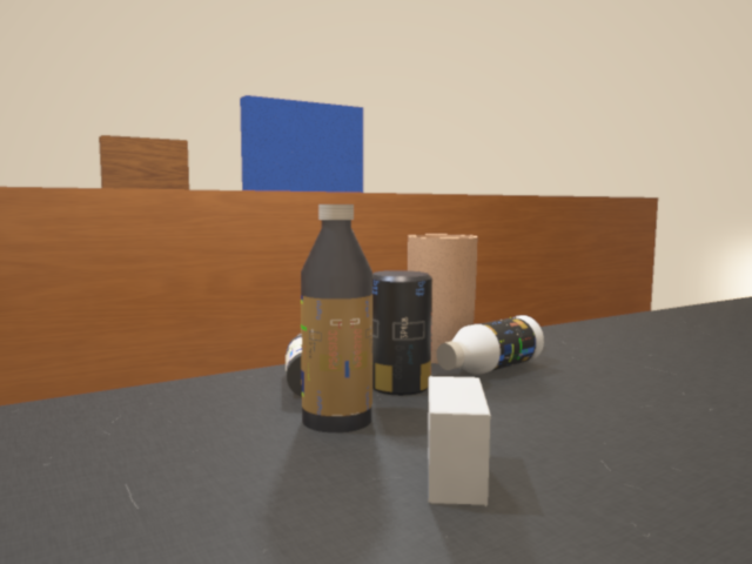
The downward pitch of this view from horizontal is 7°.
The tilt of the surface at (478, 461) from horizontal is 90°.
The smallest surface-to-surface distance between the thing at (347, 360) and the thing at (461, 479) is 7 centimeters.
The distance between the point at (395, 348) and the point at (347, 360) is 11 centimeters.
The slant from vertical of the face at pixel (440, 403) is 90°.
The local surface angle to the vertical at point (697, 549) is 90°.
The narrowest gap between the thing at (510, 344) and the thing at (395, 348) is 2 centimeters.
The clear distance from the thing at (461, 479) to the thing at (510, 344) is 19 centimeters.
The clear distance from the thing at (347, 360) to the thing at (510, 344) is 13 centimeters.
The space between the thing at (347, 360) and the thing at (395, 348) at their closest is 5 centimeters.
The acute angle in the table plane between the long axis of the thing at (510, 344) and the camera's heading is 49°.
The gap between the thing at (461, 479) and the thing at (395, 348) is 14 centimeters.
